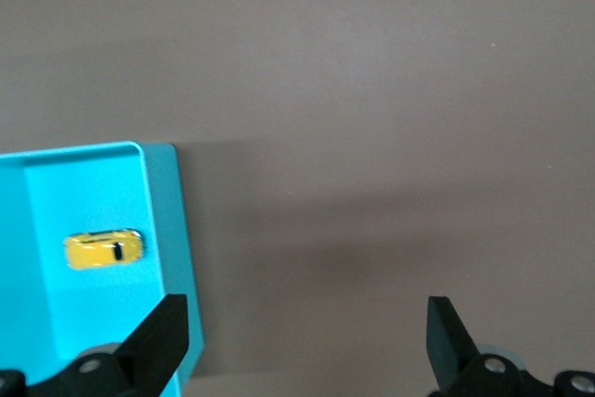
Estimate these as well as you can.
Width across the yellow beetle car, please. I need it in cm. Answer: approx. 4.3 centimeters
